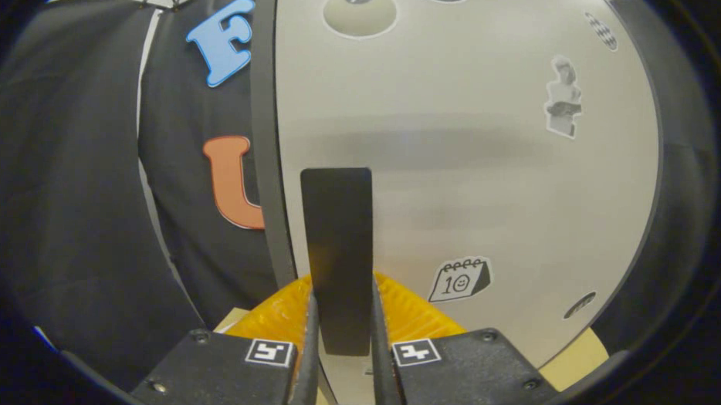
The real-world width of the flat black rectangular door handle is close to 2.9 centimetres.
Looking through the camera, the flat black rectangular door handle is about 11.0 centimetres away.
